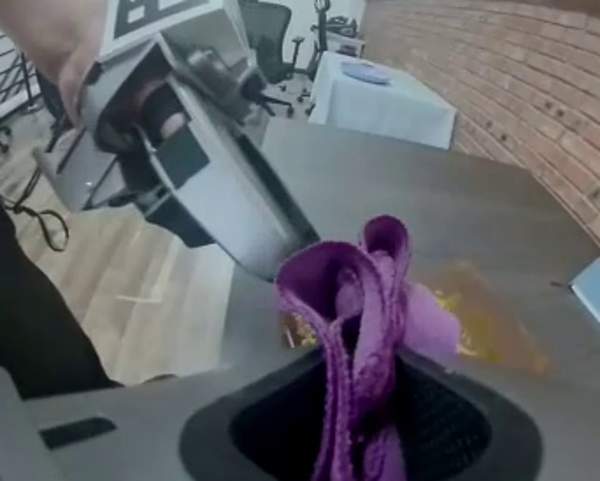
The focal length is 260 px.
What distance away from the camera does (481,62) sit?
0.796m

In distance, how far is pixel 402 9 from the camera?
1.573 metres

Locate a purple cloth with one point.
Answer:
[355, 336]

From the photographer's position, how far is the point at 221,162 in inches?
4.42

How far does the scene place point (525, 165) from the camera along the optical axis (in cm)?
63.1

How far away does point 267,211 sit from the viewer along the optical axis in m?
0.121

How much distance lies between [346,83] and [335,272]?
1.053 m

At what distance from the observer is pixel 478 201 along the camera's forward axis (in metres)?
0.444

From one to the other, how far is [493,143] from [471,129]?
166 millimetres

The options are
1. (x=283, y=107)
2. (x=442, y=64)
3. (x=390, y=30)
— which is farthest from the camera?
(x=283, y=107)

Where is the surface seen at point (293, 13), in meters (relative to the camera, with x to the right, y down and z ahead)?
(-0.234, -2.990, 2.849)

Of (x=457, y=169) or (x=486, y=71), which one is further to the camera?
(x=486, y=71)

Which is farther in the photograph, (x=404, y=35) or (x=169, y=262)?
(x=404, y=35)

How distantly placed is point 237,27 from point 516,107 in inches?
39.26

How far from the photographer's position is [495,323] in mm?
207

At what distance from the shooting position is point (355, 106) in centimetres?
99.4

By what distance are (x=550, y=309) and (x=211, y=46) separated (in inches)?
18.87

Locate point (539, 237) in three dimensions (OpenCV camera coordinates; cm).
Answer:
(46.3, 0.4, 38.4)
